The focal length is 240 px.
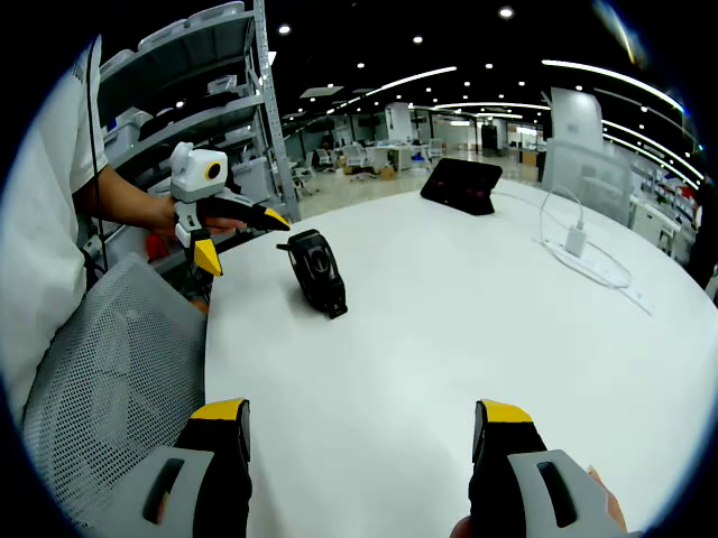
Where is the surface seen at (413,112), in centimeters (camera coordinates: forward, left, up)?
(477.0, -127.6, 433.6)

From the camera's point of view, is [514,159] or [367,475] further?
[514,159]

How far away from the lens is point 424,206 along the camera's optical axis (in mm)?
567

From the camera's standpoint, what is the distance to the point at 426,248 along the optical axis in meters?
0.379

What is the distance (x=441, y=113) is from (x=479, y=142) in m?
1.232

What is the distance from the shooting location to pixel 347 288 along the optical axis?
12.87 inches

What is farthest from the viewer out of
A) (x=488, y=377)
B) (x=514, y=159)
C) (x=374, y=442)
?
(x=514, y=159)

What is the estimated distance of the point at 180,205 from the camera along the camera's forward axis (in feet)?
0.732

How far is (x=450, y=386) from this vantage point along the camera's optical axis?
0.180 meters

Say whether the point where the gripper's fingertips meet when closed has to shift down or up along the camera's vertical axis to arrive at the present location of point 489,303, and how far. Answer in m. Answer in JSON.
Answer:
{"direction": "up", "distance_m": 0.039}

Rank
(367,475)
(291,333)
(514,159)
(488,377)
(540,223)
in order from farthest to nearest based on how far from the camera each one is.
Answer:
(514,159) → (540,223) → (291,333) → (488,377) → (367,475)

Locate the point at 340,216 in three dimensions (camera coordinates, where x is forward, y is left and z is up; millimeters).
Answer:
(586, 57, 170)

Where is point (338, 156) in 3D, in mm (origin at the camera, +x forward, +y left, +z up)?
(4921, 574, 2956)

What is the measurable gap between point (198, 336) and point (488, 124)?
6.807m

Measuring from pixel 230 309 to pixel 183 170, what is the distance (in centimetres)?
21.9

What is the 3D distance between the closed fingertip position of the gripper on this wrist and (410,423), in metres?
0.067

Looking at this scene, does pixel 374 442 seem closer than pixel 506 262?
Yes

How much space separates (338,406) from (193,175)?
0.305 meters

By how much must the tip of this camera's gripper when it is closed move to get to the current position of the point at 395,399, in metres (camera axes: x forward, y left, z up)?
(0.054, -0.023, -0.035)

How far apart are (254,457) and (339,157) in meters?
5.627

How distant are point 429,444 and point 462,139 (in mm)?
6384

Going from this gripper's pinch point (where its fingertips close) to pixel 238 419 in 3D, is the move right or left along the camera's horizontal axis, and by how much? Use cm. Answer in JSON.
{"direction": "left", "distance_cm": 6.0}

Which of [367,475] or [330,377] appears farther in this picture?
[330,377]

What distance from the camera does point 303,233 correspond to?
0.291 metres

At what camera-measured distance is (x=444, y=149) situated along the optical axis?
15.635ft

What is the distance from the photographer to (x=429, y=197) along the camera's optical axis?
62.3cm

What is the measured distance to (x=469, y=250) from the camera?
353 millimetres
